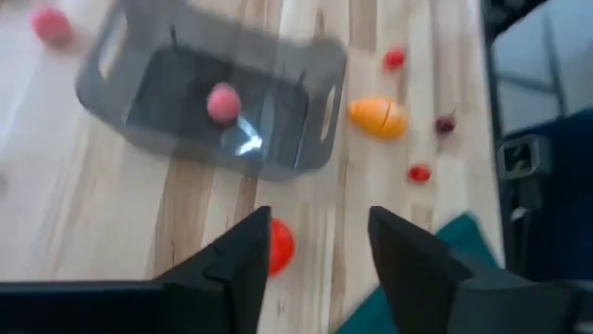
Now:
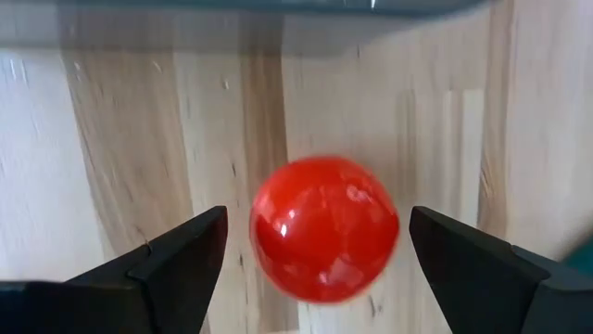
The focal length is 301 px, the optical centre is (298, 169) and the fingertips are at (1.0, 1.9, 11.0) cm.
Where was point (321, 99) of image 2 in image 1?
[270, 198]
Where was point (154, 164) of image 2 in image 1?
[191, 212]
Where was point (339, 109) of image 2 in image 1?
[277, 203]
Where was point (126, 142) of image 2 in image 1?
[182, 200]
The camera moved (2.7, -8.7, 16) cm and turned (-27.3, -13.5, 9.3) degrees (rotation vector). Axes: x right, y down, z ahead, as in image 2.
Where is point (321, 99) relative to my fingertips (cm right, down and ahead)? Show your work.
Same point in image 1: (270, 198)
Lens distortion: small
Corrected for the turn = (270, 198) rotated by (27.3, 13.5, -9.3) degrees = (336, 47)
Disparity in y = 47 - 99 = -52 px
Pixels from centre = 47 - 169 = -122 px
Depth = (focal length × move down - pixels from centre × move ahead) / disparity = (301 × (-8.7) - (-122) × 16) / (-52) = (-2618.7 - (-1952)) / (-52) = -666.7 / (-52) = 12.8 cm
Right of the camera = (x - centre x) × depth / focal length = (321 - 298) × 12.8 / 301 = 1.0 cm
Down from the camera = (y - centre y) × depth / focal length = (99 - 169) × 12.8 / 301 = -3.0 cm
Offset = (right, down, depth) - fingertips = (1.0, -3.0, 12.8) - (1.0, 1.9, 11.0) = (0.0, -4.9, 1.8) cm
Between the fingers? no
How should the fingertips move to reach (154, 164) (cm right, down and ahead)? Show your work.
Same point in image 1: (191, 212)
Lens distortion: small
Corrected for the turn = (191, 212) rotated by (27.3, 13.5, -9.3) degrees = (261, 77)
Disparity in x = 261 - 154 = 107 px
Pixels from centre = 261 - 298 = -37 px
Depth = (focal length × move right - pixels from centre × move ahead) / disparity = (301 × 2.7 - (-37) × 16) / 107 = (812.7 - (-592)) / 107 = 1404.7 / 107 = 13.1 cm
Right of the camera = (x - centre x) × depth / focal length = (154 - 298) × 13.1 / 301 = -6.3 cm
Down from the camera = (y - centre y) × depth / focal length = (164 - 169) × 13.1 / 301 = -0.2 cm
Offset = (right, down, depth) - fingertips = (-6.3, -0.2, 13.1) - (1.0, 1.9, 11.0) = (-7.3, -2.1, 2.1) cm
Between the fingers? no
